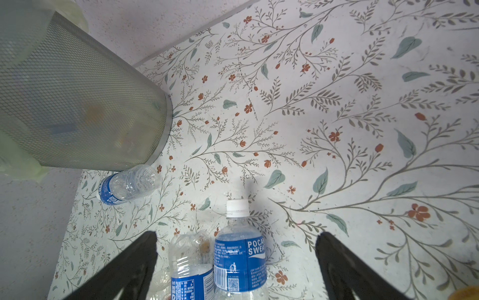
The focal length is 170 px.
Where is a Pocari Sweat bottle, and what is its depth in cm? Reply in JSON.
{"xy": [240, 255], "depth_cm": 18.8}
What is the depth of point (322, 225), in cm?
20.8
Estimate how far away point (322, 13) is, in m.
0.28
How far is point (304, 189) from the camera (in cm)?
22.7
